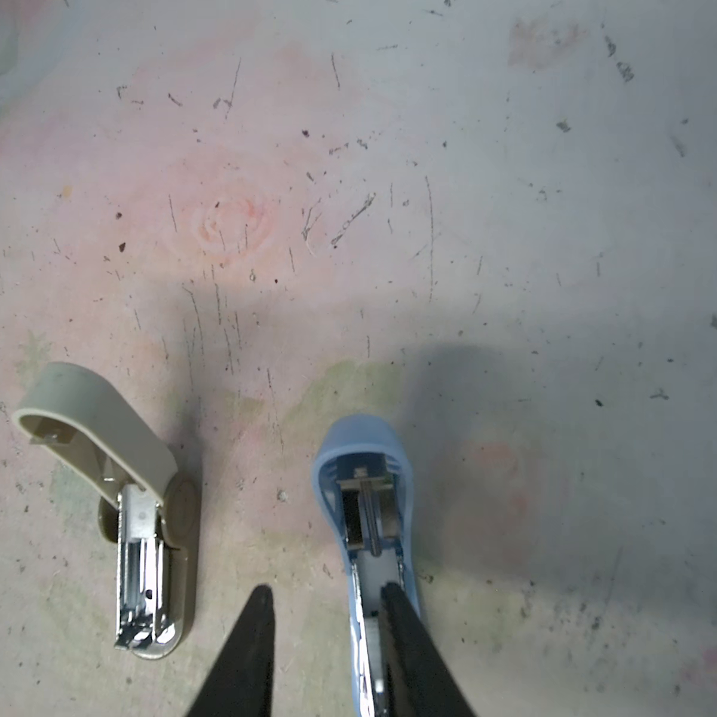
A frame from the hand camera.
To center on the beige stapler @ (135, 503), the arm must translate left.
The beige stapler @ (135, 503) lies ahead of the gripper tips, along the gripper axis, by 0.05 m.
